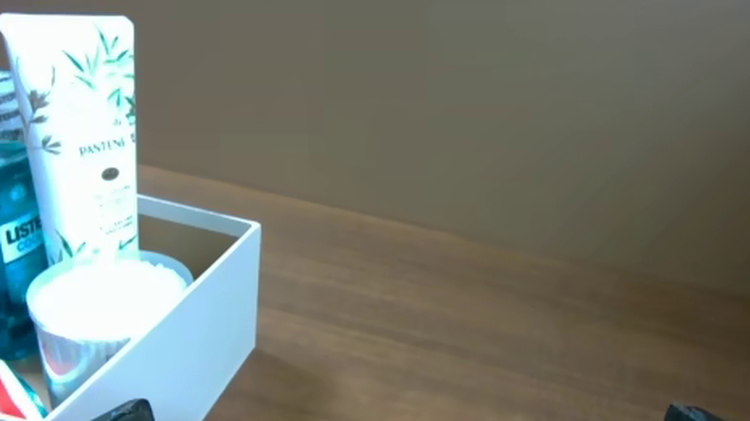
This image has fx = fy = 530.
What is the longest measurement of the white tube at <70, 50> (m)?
0.131 m
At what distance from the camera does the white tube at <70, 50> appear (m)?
0.269 m
